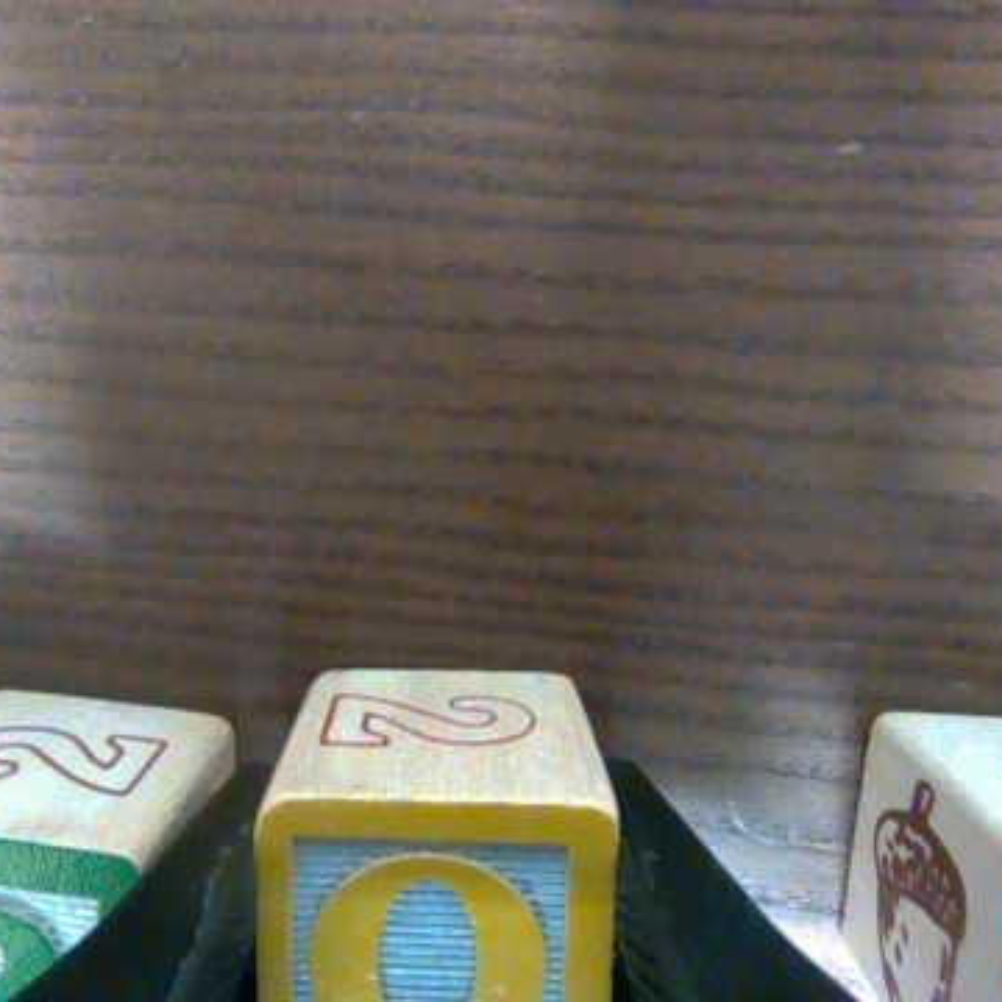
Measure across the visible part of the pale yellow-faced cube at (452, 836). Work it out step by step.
True span: about 2.9 cm
Edges: (257, 836), (616, 836)
Span in the image = 616 - 257 = 359 px
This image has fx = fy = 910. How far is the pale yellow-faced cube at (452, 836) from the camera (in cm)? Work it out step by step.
Depth = focal length * true span / span in the image = 910 * 2.9 / 359 = 7.4 cm
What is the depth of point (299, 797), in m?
0.072
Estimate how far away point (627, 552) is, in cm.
9.8
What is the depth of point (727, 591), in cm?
9.8
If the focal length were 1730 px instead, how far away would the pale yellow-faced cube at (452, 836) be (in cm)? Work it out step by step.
Depth = focal length * true span / span in the image = 1730 * 2.9 / 359 = 14.0 cm
